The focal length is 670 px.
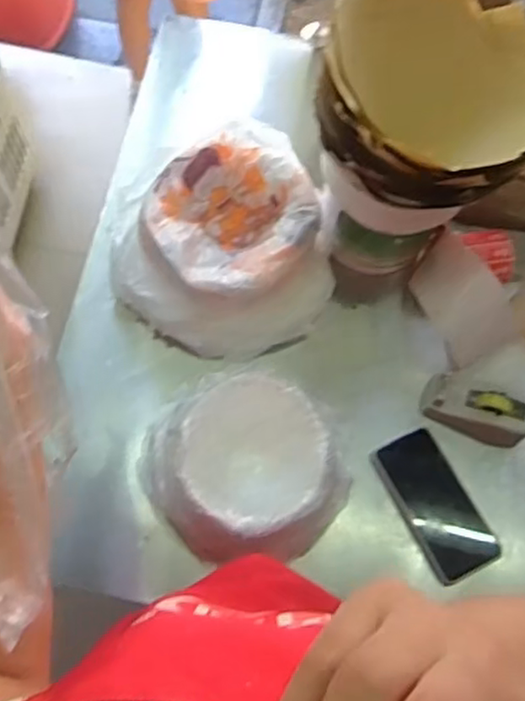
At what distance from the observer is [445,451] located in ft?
2.612

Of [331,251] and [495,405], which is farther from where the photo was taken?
[331,251]

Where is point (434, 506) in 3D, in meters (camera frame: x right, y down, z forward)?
(0.201, 0.182, 0.782)

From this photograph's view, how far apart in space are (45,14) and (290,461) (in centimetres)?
216.7

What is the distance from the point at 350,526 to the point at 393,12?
1.789ft

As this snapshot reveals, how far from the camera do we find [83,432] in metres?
0.967

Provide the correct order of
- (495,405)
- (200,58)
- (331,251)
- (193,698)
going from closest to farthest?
(193,698)
(495,405)
(331,251)
(200,58)

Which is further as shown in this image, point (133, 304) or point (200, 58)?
point (200, 58)

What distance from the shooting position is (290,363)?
85.8cm

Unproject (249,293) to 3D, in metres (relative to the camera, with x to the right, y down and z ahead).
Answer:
(-0.014, -0.064, 0.747)

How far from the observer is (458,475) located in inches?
31.09

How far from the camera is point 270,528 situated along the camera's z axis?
0.653 metres

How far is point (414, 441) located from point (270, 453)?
0.172 metres

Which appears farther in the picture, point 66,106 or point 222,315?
point 66,106

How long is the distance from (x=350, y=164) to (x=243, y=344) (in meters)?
0.243

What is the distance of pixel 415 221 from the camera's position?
761 mm

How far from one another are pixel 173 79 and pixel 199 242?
1.076 feet

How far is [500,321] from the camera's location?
81.8 cm

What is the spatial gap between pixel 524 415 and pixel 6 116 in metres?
1.339

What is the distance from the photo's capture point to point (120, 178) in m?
0.900

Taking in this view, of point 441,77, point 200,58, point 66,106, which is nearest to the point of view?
point 441,77

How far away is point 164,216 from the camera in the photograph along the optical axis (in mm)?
758

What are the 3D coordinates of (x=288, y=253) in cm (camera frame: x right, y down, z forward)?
(2.9, -10.8, 75.0)
